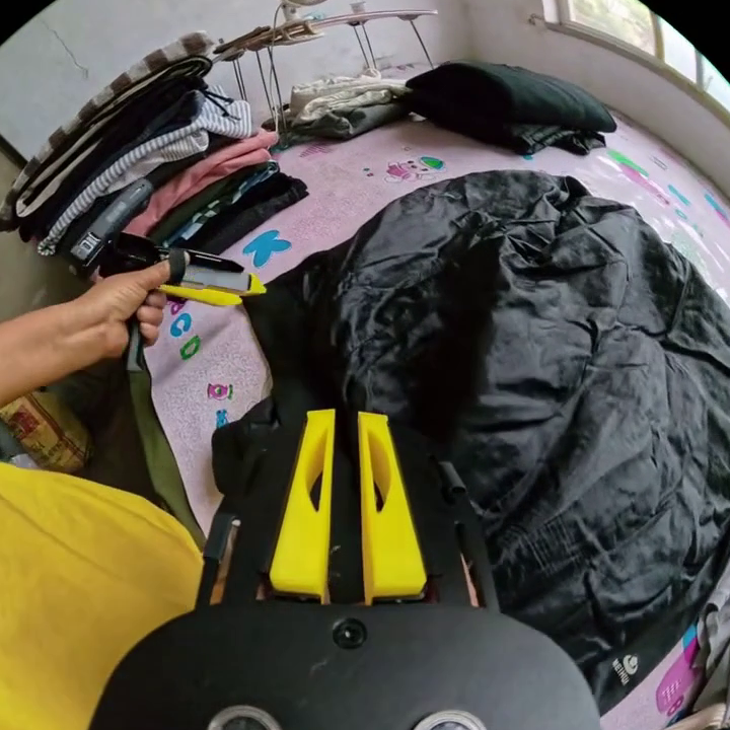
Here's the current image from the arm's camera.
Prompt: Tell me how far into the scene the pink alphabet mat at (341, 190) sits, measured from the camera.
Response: 52.6 cm

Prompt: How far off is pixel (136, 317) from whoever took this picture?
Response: 20.7 cm

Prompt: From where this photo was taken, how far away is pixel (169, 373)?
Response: 38.8 cm

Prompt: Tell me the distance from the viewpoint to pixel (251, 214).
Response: 49.1 cm

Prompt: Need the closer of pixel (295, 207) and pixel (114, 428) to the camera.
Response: Pixel (295, 207)

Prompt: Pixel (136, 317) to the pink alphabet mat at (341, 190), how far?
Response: 47.0 cm

